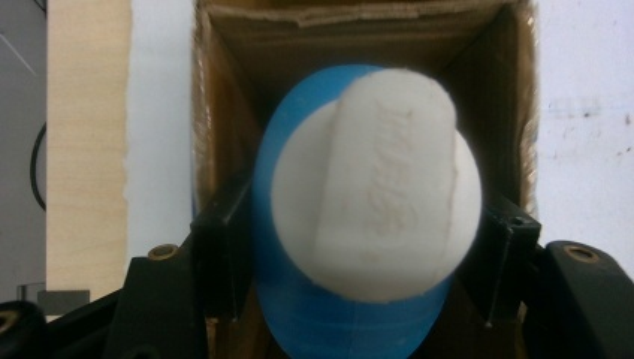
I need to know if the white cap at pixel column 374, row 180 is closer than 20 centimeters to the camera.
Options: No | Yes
Yes
